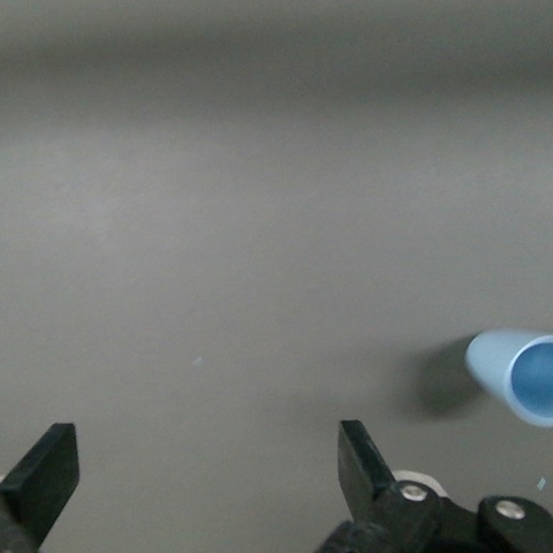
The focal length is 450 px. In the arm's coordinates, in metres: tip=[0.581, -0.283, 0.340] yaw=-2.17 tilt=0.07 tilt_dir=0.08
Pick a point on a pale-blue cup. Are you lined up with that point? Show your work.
Pale-blue cup: pixel (539, 373)
Spot straight below the gripper: (242, 326)
Gap right in the picture ≈ 0.307 m
Gap up in the picture ≈ -0.047 m
Picture right, in the arm's axes = (cos(yaw), sin(yaw)) = (cos(-2.17), sin(-2.17)) = (-0.564, -0.826)
Picture up, in the arm's axes = (-sin(yaw), cos(yaw)) = (0.826, -0.564)
Move = gap right × picture right + gap up × picture up = 0.307 × (-0.564, -0.826) + (-0.047) × (0.826, -0.564) = (-0.212, -0.227) m
New position = tip + move = (0.581, -0.283) + (-0.212, -0.227) = (0.369, -0.510) m
Length of the move = √((-0.212)² + (-0.227)²) = 0.311 m
Lined up (within 0.02 m)? 0.311 ≥ 0.02, so no
